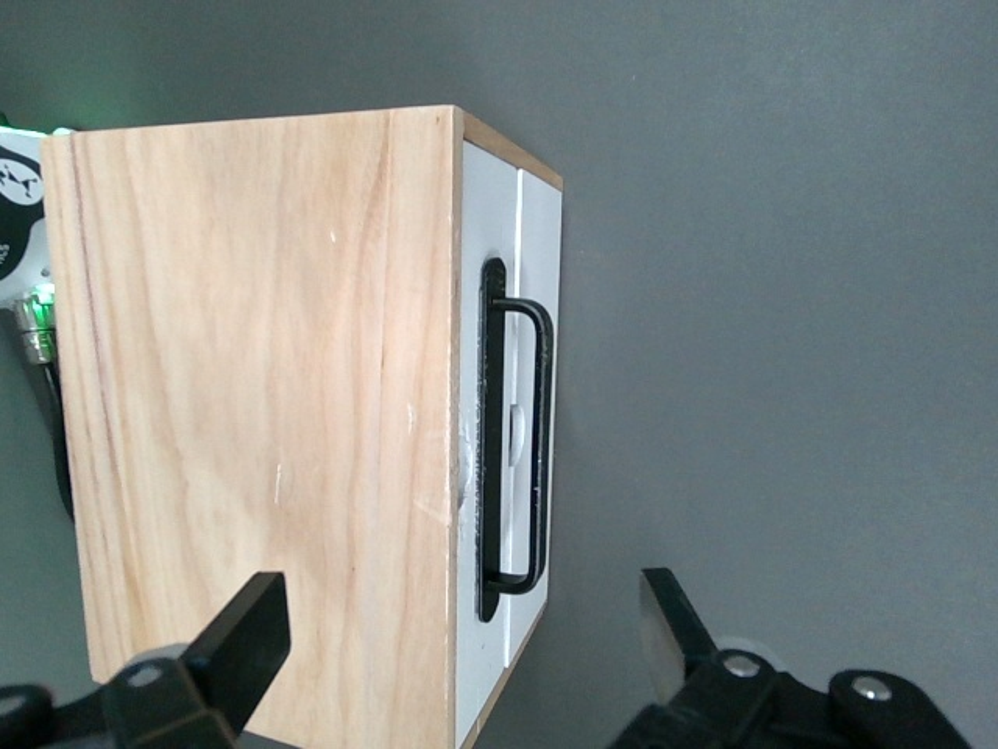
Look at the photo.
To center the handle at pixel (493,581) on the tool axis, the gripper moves 0.4 cm right and 6.8 cm down.
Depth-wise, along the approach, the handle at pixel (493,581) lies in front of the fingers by 17.6 cm.
